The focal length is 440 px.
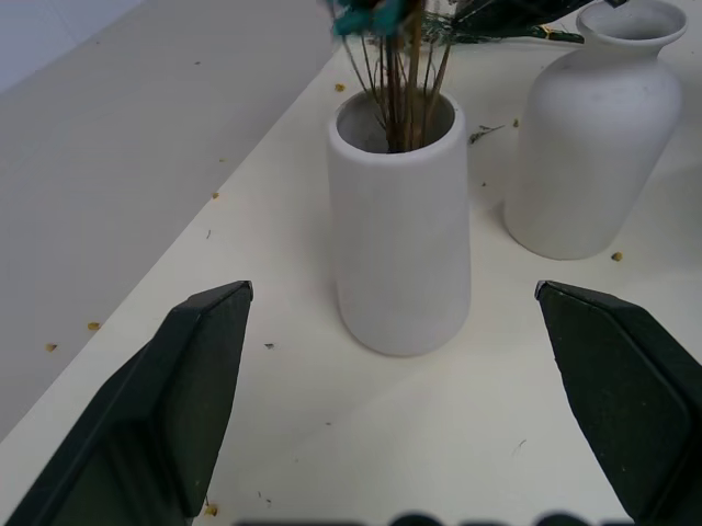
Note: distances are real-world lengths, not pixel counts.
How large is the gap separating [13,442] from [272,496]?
0.16 m

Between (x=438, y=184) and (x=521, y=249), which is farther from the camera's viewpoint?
(x=521, y=249)

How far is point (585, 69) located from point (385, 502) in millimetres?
235

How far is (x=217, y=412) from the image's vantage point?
79 mm

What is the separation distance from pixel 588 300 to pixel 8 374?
33.9 cm

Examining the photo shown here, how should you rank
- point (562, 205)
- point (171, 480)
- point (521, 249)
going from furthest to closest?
point (521, 249) → point (562, 205) → point (171, 480)

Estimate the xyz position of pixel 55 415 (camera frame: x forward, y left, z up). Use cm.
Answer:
(25.6, 17.8, -8.9)

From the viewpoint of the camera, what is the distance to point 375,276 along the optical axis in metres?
0.20

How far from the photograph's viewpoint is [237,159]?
1.282ft

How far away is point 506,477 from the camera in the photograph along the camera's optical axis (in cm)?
20.9

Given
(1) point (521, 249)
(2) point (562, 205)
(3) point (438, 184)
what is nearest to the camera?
(3) point (438, 184)

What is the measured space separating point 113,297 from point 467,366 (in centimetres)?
24.8

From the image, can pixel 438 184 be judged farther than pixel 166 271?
No

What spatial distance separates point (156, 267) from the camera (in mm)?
320

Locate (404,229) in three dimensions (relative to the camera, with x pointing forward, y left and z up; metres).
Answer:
(0.179, -0.022, 0.016)

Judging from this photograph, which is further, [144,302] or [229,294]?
[144,302]

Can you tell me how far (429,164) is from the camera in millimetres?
161

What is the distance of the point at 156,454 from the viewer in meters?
0.06

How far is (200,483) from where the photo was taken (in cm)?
7.1

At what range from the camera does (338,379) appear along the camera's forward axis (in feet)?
0.82

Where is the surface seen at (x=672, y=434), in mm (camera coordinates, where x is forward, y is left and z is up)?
(61, -46, -24)

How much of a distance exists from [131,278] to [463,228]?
0.24 metres
